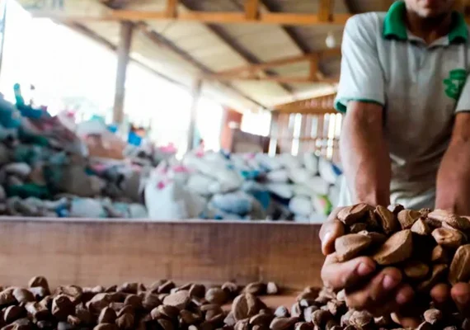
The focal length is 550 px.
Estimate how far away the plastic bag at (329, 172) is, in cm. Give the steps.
Endpoints: (318, 161), (340, 175)
True size: about 17.5 cm
Size in the image = sqrt((340 - 318)^2 + (175 - 161)^2) = 26 px
Distance from the camera = focal length * true size / size in the image = 550 * 17.5 / 26 = 370.2 cm
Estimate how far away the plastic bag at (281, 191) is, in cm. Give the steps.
Endpoints: (265, 186), (293, 193)
True size: about 18.7 cm
Size in the image = sqrt((293 - 265)^2 + (193 - 186)^2) = 29 px
Distance from the camera = focal length * true size / size in the image = 550 * 18.7 / 29 = 354.7 cm
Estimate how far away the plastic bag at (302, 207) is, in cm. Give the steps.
Endpoints: (288, 207), (313, 207)
True size: about 15.5 cm
Size in the image = 313 - 288 = 25 px
Distance from the camera = focal length * true size / size in the image = 550 * 15.5 / 25 = 341.0 cm
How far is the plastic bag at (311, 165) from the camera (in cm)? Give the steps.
Endpoints: (310, 152), (312, 175)
True size: about 15.4 cm
Size in the image = sqrt((312 - 310)^2 + (175 - 152)^2) = 23 px
Distance from the camera = focal length * true size / size in the image = 550 * 15.4 / 23 = 368.3 cm
